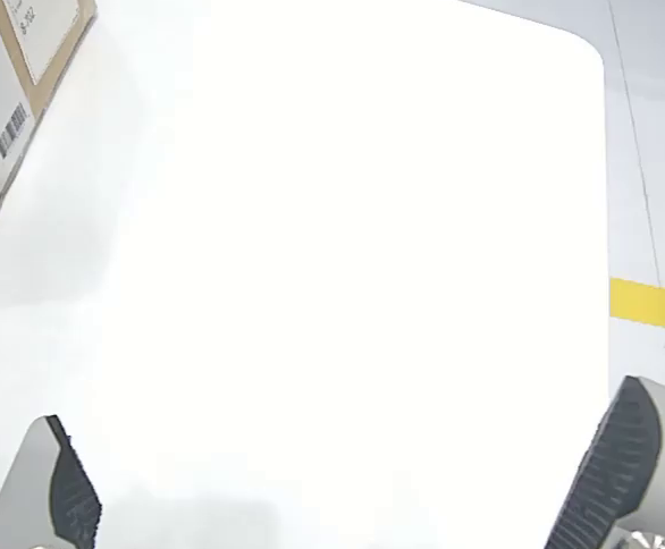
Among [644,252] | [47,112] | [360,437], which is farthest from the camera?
[644,252]

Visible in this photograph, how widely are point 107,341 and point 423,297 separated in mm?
154

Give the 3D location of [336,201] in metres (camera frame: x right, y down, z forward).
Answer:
(0.002, -0.037, 0.313)

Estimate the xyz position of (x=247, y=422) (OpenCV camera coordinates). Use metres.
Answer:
(-0.038, 0.067, 0.238)

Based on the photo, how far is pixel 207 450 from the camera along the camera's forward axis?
230mm

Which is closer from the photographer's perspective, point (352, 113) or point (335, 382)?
point (335, 382)

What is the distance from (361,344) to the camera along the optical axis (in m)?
0.264

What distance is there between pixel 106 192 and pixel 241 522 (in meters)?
0.187

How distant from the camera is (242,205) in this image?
30.5 cm

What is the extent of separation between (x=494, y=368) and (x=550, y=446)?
0.045m

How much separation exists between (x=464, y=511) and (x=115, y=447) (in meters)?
0.151

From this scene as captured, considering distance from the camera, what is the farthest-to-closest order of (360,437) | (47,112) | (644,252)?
1. (644,252)
2. (47,112)
3. (360,437)

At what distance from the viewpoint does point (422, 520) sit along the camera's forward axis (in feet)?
0.719

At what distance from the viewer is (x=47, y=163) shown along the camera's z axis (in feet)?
1.020

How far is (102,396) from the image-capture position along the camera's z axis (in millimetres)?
241

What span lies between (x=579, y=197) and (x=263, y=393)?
0.227 metres

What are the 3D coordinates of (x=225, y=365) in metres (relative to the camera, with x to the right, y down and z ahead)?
(-0.049, 0.044, 0.252)

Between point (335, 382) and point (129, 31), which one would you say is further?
point (129, 31)

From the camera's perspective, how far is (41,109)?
327 millimetres

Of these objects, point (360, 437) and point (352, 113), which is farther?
point (352, 113)

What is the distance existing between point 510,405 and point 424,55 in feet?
0.838

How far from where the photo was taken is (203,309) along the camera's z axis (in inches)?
10.57

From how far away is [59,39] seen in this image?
33.9 centimetres
